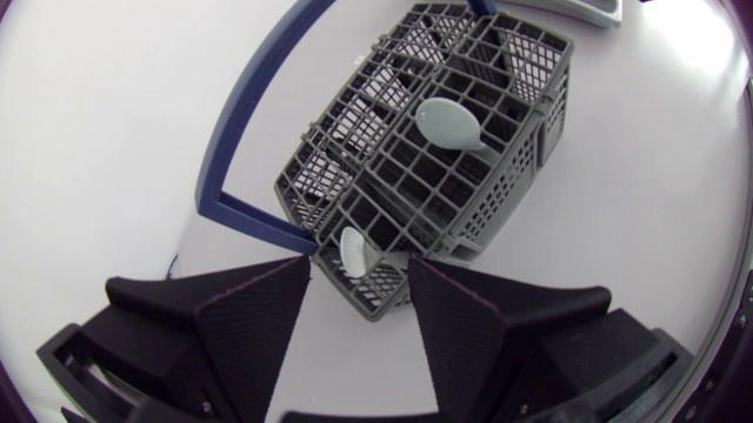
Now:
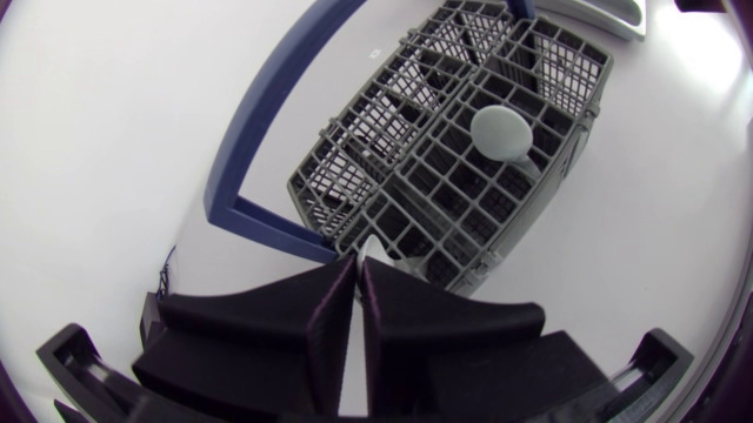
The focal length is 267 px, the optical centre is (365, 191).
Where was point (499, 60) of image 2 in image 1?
[460, 57]
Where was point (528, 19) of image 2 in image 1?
[489, 15]
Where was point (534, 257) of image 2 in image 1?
[514, 245]
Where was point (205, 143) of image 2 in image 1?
[201, 154]
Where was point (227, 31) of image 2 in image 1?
[218, 44]
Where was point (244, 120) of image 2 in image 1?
[223, 125]
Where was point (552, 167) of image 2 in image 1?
[508, 152]
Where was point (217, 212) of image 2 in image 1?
[204, 204]
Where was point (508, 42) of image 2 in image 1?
[469, 40]
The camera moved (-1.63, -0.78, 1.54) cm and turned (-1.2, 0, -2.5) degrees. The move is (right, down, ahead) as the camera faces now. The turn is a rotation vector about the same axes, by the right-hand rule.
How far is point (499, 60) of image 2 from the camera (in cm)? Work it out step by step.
Same point in image 1: (460, 57)
Lens distortion: too large to triangulate
Depth by eye ≈ 13.8 cm
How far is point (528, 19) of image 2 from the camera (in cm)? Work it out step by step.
Same point in image 1: (489, 15)
Lens distortion: too large to triangulate
Depth by eye ≈ 13.0 cm
